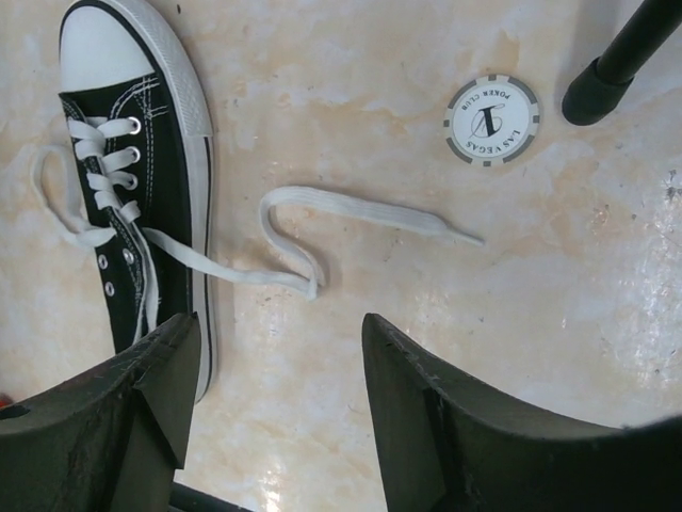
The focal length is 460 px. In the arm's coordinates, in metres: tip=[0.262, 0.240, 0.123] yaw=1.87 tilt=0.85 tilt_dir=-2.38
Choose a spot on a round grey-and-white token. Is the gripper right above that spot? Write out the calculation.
Round grey-and-white token: at (491, 120)
Spot straight below the gripper: (373, 275)
Offset right in the picture: about 0.054 m
Offset up in the picture: about 0.076 m
Picture right, in the arm's axes = (cos(yaw), sin(yaw)) = (cos(1.87), sin(1.87)) = (-0.295, 0.956)
Picture up, in the arm's axes = (-sin(yaw), cos(yaw)) = (-0.956, -0.295)
Move = offset right * picture right + offset up * picture up = 0.054 * (-0.295, 0.956) + 0.076 * (-0.956, -0.295) = (-0.089, 0.029) m
New position = tip + move = (0.262, 0.240) + (-0.089, 0.029) = (0.173, 0.269) m
Length of the move = sqrt((-0.089)^2 + 0.029^2) = 0.094 m
Lined up (within 0.02 m)? 0.094 >= 0.02, so no
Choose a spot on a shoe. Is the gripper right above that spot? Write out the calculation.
Shoe: at (131, 90)
Spot straight below the gripper: (373, 275)
Offset right in the picture: about -0.125 m
Offset up in the picture: about 0.098 m
Picture right, in the arm's axes = (cos(yaw), sin(yaw)) = (cos(1.87), sin(1.87)) = (-0.295, 0.956)
Picture up, in the arm's axes = (-sin(yaw), cos(yaw)) = (-0.956, -0.295)
Move = offset right * picture right + offset up * picture up = -0.125 * (-0.295, 0.956) + 0.098 * (-0.956, -0.295) = (-0.057, -0.148) m
New position = tip + move = (0.262, 0.240) + (-0.057, -0.148) = (0.205, 0.092) m
Length of the move = sqrt((-0.057)^2 + (-0.148)^2) = 0.159 m
Lined up (within 0.02 m)? 0.159 >= 0.02, so no
